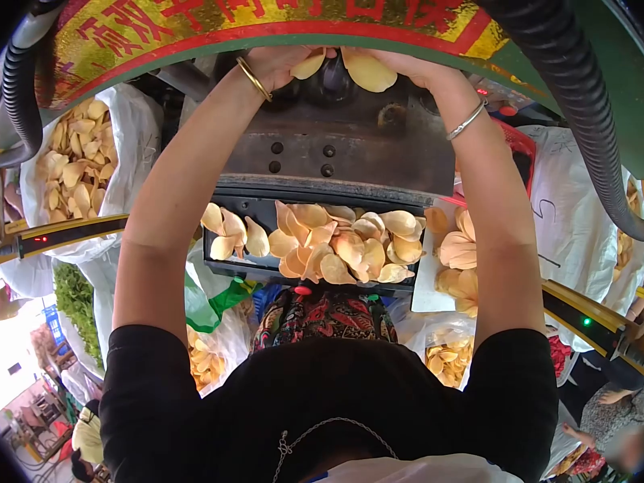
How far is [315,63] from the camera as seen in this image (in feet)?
0.742

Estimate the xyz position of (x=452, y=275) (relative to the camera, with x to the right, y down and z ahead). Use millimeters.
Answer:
(294, 77, 502)

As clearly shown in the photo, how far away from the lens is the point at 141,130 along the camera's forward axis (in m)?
0.382

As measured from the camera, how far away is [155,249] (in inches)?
7.61

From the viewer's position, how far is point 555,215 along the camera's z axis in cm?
33.0

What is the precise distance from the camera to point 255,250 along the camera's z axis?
55.4 centimetres

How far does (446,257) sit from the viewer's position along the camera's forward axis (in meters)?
0.476

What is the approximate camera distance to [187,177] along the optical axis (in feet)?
0.654

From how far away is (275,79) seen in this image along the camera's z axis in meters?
0.217

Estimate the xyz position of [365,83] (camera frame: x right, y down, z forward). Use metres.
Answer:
(0.052, -0.193, 0.255)

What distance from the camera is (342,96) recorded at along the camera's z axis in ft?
1.008

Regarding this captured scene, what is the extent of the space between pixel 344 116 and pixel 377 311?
435 mm

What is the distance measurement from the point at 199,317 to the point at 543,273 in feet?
3.011

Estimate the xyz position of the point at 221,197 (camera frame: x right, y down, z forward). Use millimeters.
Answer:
(-229, -101, 528)

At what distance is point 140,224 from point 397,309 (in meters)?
0.836

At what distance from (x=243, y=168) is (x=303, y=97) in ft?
0.527
